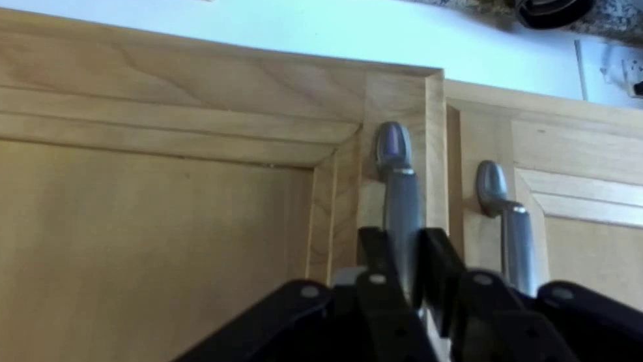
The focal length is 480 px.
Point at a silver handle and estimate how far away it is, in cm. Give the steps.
Location: (403, 208)
Endpoints: (383, 214), (421, 209)
Apparent size = √((421 − 383)² + (214 − 209)²) = 38 px
Physical size ≈ 1.4 cm
Depth = focal length × physical size ÷ apparent size = 480 × 1.4 ÷ 38 = 17.7 cm
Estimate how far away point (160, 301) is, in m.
0.191
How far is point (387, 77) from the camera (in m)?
0.213
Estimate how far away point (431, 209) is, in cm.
18.8
